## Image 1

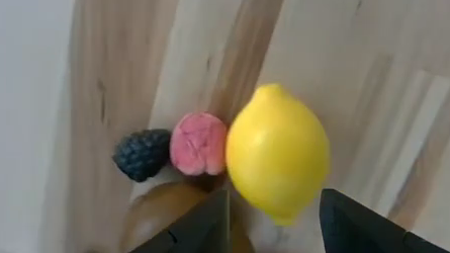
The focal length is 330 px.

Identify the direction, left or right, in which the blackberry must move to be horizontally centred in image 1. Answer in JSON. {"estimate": "right"}
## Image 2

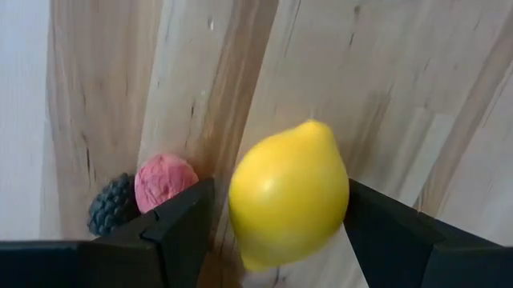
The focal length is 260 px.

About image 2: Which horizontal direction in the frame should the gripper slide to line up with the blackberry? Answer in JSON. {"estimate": "left"}
